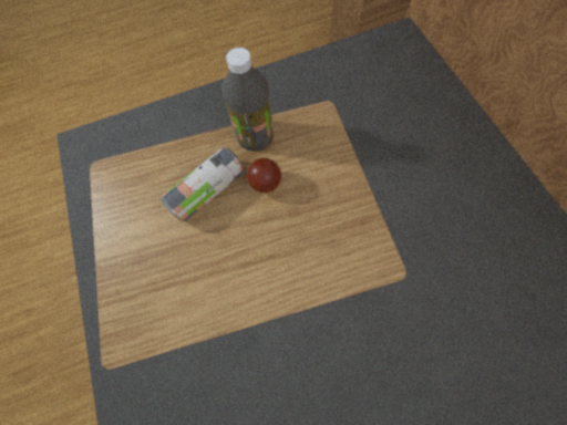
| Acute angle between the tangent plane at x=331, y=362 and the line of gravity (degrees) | 90 |
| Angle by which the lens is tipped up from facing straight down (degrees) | 20 |
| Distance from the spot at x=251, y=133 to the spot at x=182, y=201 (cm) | 15.5 |
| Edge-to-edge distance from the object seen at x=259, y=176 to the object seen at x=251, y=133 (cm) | 3.7 |
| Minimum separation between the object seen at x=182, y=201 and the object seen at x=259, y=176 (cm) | 0.9 |
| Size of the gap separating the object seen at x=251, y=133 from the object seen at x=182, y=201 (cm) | 3.1 |
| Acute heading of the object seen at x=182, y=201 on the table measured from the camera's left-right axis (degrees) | 44 |
